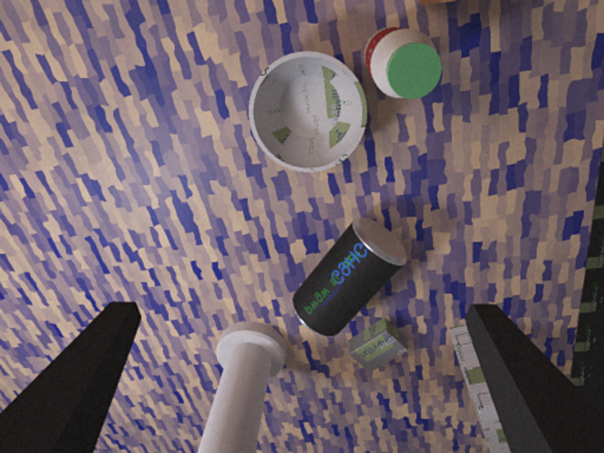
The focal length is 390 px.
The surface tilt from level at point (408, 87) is 0 degrees.
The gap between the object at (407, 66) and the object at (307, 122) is 10 millimetres.
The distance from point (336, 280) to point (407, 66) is 215 millimetres.
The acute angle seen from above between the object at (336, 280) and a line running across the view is 58 degrees.
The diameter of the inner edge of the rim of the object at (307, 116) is 92 millimetres.
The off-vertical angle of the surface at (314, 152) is 29 degrees.
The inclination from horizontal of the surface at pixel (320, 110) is 0 degrees.
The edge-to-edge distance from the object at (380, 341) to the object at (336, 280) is 47 millimetres.
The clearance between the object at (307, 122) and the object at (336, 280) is 65 millimetres.
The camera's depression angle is 62 degrees.
